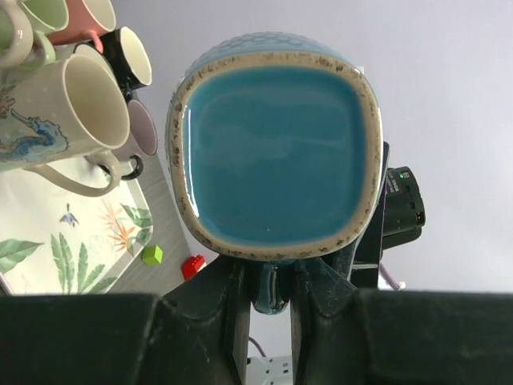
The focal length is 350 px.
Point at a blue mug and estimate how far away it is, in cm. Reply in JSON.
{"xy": [275, 130], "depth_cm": 8.9}
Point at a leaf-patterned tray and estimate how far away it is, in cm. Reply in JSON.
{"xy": [58, 238], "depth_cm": 42.3}
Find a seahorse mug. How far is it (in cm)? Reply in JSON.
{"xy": [50, 118], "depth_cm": 29.8}
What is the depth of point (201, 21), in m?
0.72
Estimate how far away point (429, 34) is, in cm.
69.1
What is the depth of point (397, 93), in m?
0.72
